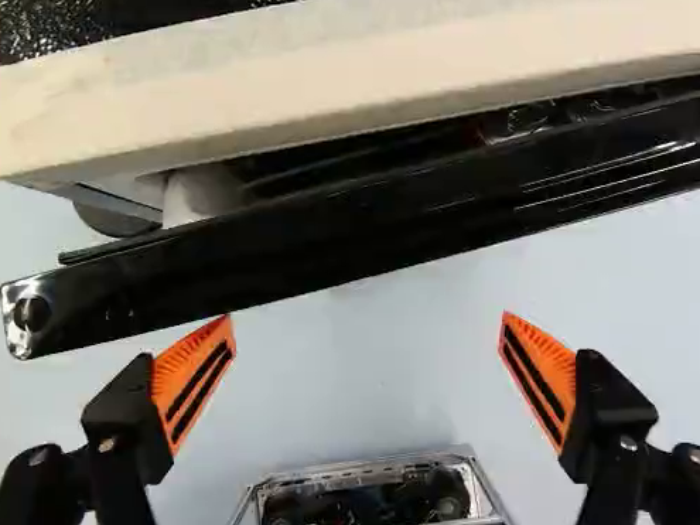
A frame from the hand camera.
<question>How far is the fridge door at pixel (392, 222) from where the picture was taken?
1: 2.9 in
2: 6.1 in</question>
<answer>2</answer>
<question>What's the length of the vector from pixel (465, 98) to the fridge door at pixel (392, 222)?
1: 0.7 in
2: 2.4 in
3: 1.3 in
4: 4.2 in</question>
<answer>2</answer>
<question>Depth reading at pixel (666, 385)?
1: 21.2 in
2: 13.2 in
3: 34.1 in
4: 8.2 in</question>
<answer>3</answer>
